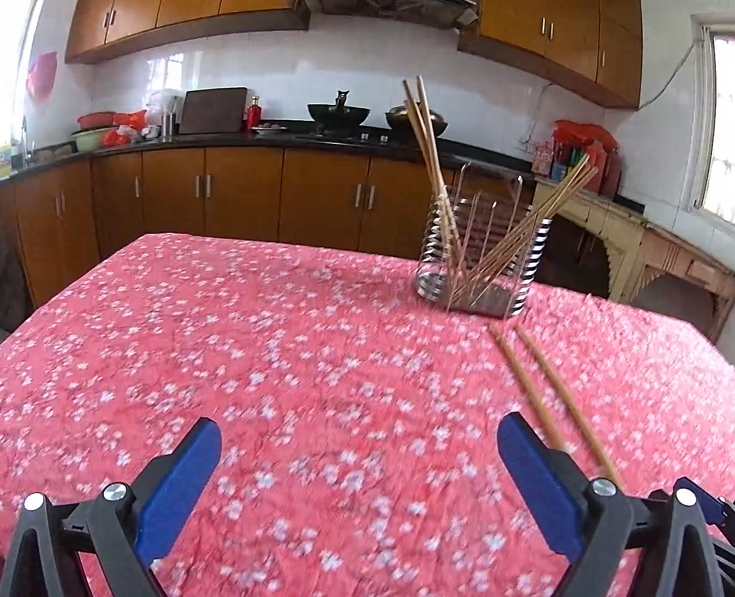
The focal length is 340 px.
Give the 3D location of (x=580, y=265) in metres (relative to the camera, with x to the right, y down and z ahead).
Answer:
(1.030, -0.176, 1.409)

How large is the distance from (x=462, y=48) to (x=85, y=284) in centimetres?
207.6

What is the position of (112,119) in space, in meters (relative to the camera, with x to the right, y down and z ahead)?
(-1.566, -1.159, 1.444)

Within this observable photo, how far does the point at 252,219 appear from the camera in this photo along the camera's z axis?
1476 millimetres

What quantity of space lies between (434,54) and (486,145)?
64.5 centimetres

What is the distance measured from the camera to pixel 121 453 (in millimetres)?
152

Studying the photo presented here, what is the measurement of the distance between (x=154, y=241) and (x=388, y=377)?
418mm

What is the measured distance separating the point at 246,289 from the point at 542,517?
35.4cm

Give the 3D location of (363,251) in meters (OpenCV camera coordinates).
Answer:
(-0.019, -0.219, 1.563)

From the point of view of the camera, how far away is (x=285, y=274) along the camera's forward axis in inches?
16.10

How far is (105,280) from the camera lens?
12.91 inches

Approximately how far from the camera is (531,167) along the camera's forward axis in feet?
6.112

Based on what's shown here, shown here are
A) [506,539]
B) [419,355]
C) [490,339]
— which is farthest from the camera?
[490,339]

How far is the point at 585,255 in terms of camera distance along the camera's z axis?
1.512m

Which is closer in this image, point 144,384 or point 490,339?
point 144,384

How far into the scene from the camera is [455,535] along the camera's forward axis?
149 mm

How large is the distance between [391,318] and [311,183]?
120.7cm

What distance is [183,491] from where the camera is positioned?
7.1 centimetres

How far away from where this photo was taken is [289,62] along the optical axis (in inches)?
62.64

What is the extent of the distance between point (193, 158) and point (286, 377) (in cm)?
147.9

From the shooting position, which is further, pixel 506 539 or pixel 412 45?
pixel 412 45

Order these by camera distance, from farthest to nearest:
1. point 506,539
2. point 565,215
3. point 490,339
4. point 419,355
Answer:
point 565,215, point 490,339, point 419,355, point 506,539

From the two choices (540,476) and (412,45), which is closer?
(540,476)
